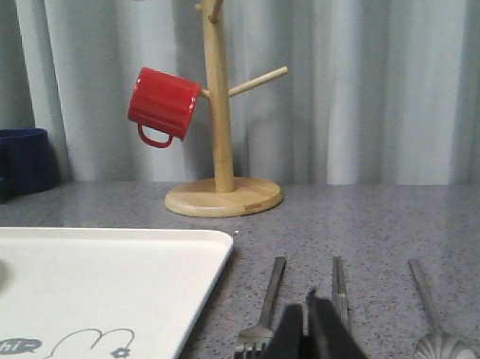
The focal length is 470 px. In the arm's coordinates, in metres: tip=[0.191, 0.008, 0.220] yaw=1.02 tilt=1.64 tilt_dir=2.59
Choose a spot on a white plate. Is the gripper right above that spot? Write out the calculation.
White plate: pixel (101, 305)
Going straight down, the gripper lands: below the image
Error right in the image ≈ -0.161 m
Error up in the image ≈ 0.216 m
Image right, in the arm's axes = (cos(yaw), sin(yaw)) = (cos(1.02), sin(1.02)) = (0.523, 0.852)
Image up, in the arm's axes = (-sin(yaw), cos(yaw)) = (-0.852, 0.523)
Move = error right * image right + error up * image up = -0.161 * (0.523, 0.852) + 0.216 * (-0.852, 0.523) = (-0.268, -0.024) m
New position = tip + move = (0.191, 0.008) + (-0.268, -0.024) = (-0.077, -0.016) m
Length of the move = sqrt((-0.268)^2 + (-0.024)^2) = 0.269 m
Lined up (within 0.02 m)? 0.269 >= 0.02, so no
